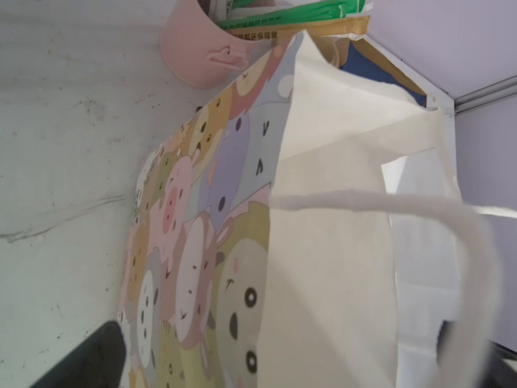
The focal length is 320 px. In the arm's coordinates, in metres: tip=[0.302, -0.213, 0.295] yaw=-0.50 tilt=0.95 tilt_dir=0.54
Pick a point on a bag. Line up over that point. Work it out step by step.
Bag: at (248, 319)
Where the gripper would land: (239, 331)
Offset right in the image: about -0.001 m
Offset up in the image: about 0.004 m
Image right, in the arm's axes = (cos(yaw), sin(yaw)) = (cos(-0.50), sin(-0.50)) = (0.878, -0.479)
Image up, in the arm's axes = (-sin(yaw), cos(yaw)) = (0.479, 0.878)
Move = offset right * image right + offset up * image up = -0.001 * (0.878, -0.479) + 0.004 * (0.479, 0.878) = (0.001, 0.004) m
Target = tip + move = (0.302, -0.213) + (0.001, 0.004) = (0.303, -0.209) m
Length of the move = sqrt(0.001^2 + 0.004^2) = 0.004 m
Lined up before the move (within 0.02 m)? 0.004 < 0.02, so yes
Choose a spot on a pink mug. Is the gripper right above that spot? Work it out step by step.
Pink mug: at (203, 54)
Where the gripper would land: (239, 331)
Offset right in the image: about 0.040 m (measured in the arm's xy plane; from this camera angle, the point appears left of the landing spot)
Offset up in the image: about 0.218 m
Image right, in the arm's axes = (cos(yaw), sin(yaw)) = (cos(-0.50), sin(-0.50)) = (0.878, -0.479)
Image up, in the arm's axes = (-sin(yaw), cos(yaw)) = (0.479, 0.878)
Move = offset right * image right + offset up * image up = 0.040 * (0.878, -0.479) + 0.218 * (0.479, 0.878) = (0.140, 0.172) m
Target = tip + move = (0.302, -0.213) + (0.140, 0.172) = (0.442, -0.041) m
Length of the move = sqrt(0.140^2 + 0.172^2) = 0.222 m
Lined up (within 0.02 m)? 0.222 >= 0.02, so no
